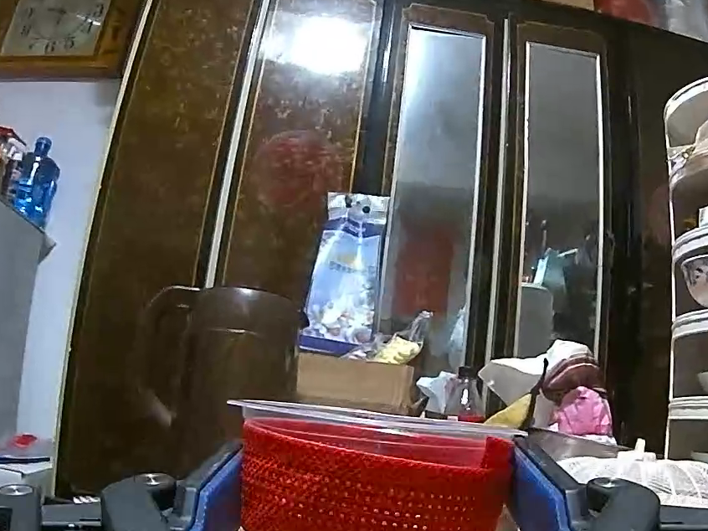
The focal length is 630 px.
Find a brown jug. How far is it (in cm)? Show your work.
Position in the image: (236, 339)
Edges: (134, 371), (294, 392)
Apparent size = √((294 - 134)² + (392 - 371)²) = 161 px
Physical size ≈ 19.5 cm
Depth = focal length × physical size / apparent size = 630 × 19.5 / 161 = 76.3 cm
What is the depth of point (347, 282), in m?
1.331
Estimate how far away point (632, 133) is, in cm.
149.6
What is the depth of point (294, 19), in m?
1.507
